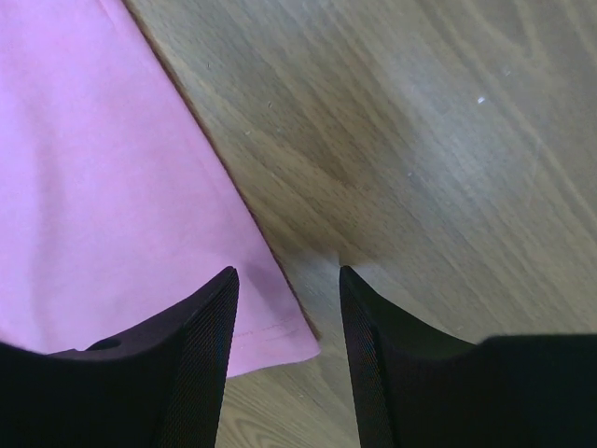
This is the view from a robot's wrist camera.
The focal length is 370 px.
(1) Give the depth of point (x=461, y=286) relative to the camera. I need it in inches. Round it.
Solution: 6 in
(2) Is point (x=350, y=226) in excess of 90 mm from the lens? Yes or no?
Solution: yes
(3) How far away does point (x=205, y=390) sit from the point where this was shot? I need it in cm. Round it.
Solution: 10 cm
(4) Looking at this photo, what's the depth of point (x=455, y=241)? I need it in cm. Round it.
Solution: 15 cm
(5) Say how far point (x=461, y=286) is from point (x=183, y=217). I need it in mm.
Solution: 121 mm
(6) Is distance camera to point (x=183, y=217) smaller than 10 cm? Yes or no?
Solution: no
